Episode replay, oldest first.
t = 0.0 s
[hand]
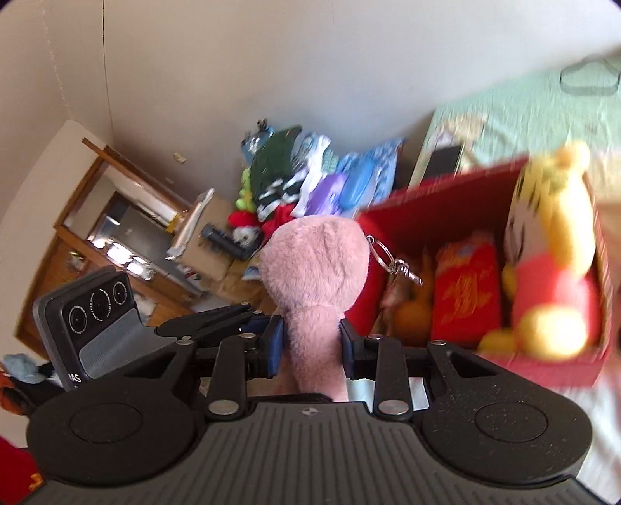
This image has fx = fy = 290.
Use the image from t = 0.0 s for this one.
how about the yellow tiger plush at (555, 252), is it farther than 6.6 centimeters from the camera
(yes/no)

Yes.

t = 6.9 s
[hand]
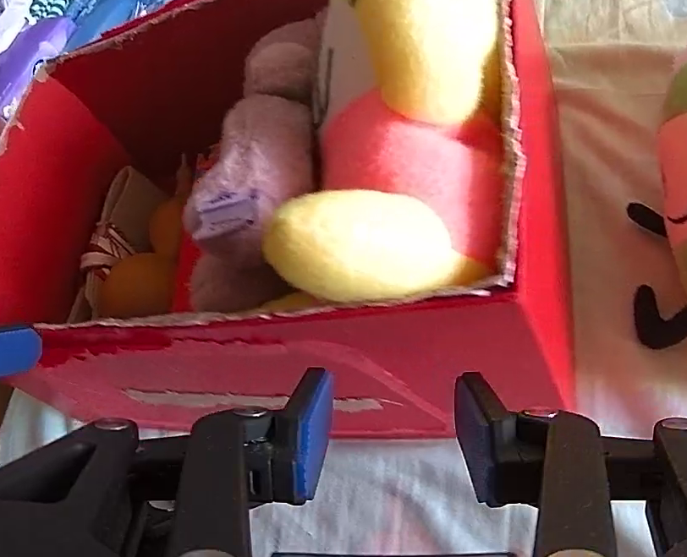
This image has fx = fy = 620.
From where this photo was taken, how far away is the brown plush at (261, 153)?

21.6 centimeters.

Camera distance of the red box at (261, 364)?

20.7 centimeters.

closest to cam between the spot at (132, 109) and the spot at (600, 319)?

The spot at (600, 319).

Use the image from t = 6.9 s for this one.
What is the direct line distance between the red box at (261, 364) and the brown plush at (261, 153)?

7.2 centimeters.

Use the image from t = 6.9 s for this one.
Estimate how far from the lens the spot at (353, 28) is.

20.1 centimeters.

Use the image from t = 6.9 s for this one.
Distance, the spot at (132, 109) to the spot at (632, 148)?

30.0 centimeters.

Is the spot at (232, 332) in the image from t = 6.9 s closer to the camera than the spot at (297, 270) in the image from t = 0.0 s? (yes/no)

No.

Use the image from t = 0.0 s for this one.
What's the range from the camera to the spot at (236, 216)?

110.0 centimeters.

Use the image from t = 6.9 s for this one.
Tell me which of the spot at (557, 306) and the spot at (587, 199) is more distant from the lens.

The spot at (587, 199).

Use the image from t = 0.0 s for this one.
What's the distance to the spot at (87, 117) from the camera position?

166.4 centimeters.

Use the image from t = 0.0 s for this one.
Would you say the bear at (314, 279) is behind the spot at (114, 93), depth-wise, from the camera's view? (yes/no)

No.

